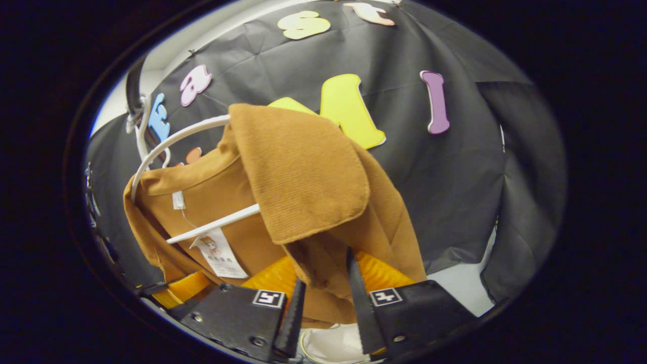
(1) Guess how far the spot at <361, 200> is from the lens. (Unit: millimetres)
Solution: 88mm, roughly.
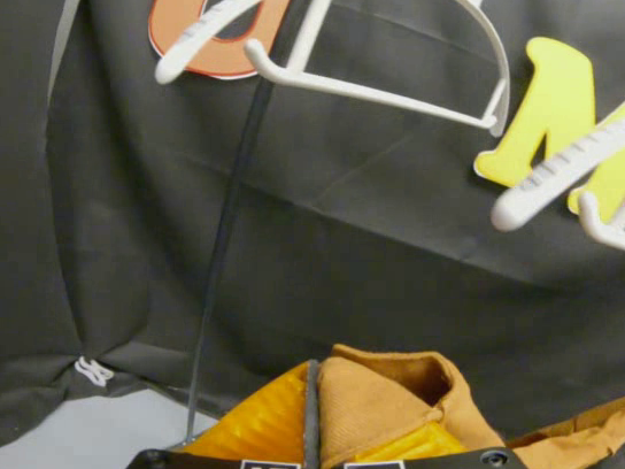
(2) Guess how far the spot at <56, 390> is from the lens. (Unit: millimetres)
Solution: 795mm, roughly.
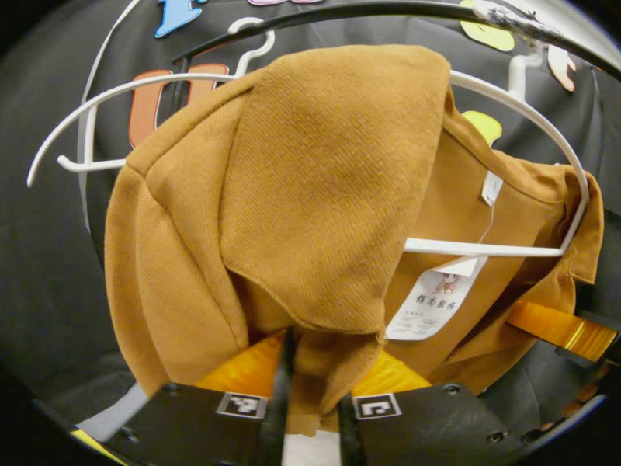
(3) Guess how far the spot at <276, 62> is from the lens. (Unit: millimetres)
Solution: 62mm, roughly.
